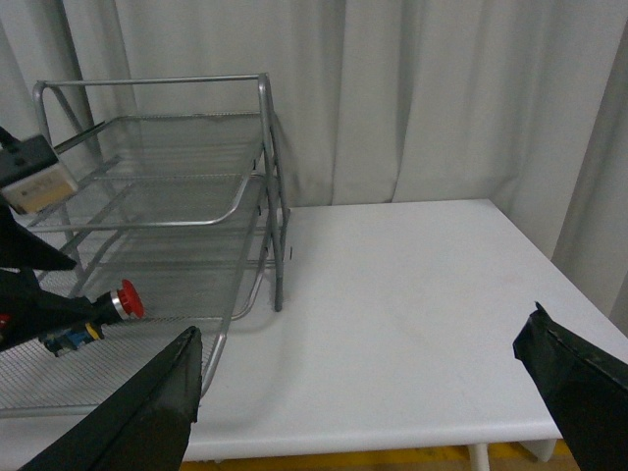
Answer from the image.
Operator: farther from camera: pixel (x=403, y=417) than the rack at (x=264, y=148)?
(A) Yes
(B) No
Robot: B
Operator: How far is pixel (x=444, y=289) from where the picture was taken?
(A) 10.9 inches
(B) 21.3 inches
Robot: B
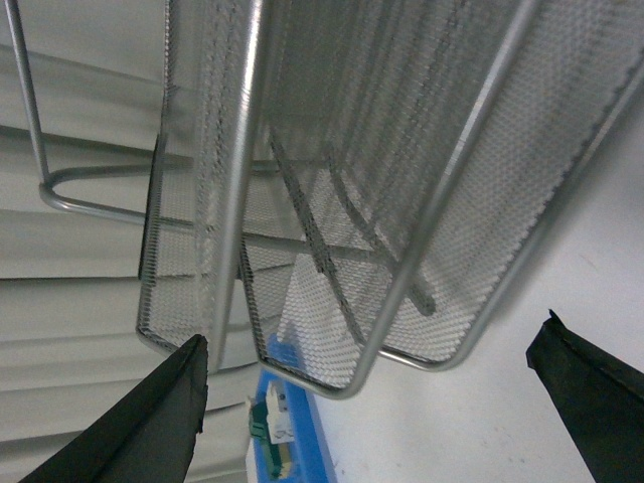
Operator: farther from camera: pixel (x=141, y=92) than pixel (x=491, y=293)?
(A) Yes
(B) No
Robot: A
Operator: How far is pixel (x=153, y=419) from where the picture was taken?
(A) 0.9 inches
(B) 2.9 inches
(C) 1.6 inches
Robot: B
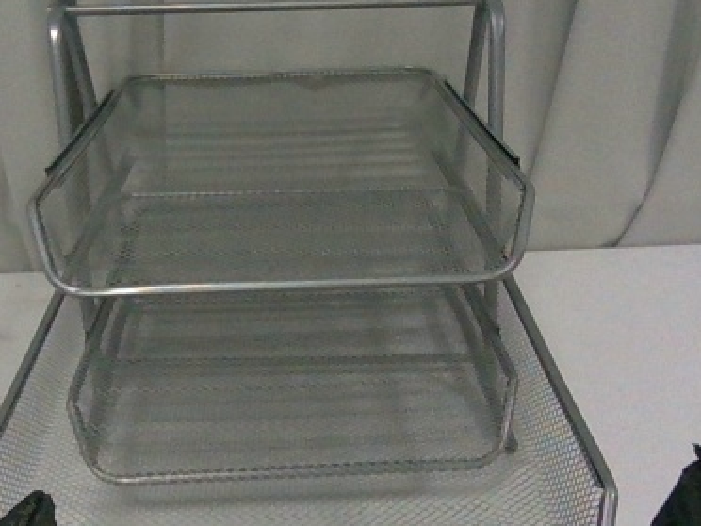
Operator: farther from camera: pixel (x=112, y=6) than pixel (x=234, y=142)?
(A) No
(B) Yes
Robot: A
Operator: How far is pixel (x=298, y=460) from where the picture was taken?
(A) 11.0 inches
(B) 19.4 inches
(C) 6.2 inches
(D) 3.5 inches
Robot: B
